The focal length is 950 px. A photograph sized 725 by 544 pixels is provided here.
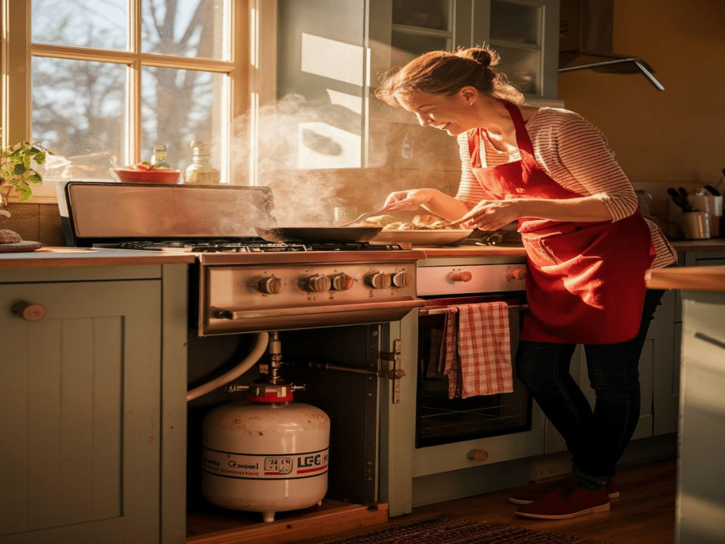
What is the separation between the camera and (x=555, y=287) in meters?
2.76

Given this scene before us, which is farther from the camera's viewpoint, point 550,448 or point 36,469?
point 550,448

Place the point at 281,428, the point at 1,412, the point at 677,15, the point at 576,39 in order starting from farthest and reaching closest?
the point at 677,15, the point at 576,39, the point at 281,428, the point at 1,412

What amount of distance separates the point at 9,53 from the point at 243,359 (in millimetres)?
1198

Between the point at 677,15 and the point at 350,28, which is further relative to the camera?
the point at 677,15

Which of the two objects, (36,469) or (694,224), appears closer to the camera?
(36,469)

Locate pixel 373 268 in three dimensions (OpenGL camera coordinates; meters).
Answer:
(0.03, 0.01, -2.52)

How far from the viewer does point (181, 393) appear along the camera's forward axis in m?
2.24

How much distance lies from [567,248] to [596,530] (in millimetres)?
796

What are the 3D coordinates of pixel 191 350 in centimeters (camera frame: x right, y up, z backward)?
(-50, -23, -277)

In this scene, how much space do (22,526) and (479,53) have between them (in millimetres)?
1754

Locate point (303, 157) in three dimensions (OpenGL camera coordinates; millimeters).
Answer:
(-208, 404, -3366)

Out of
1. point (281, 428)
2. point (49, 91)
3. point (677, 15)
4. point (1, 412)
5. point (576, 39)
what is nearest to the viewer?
point (1, 412)

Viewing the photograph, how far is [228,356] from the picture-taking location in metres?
2.85

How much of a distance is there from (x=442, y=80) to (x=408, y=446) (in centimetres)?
103

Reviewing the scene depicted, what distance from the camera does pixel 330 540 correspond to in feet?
8.34

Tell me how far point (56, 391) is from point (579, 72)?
304cm

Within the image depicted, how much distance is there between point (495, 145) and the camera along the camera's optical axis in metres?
2.82

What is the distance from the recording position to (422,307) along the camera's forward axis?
107 inches

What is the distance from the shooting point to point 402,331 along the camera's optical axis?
267 centimetres

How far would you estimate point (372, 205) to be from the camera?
340 cm

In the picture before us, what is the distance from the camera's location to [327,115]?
3302 mm

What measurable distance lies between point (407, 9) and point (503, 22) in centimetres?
47
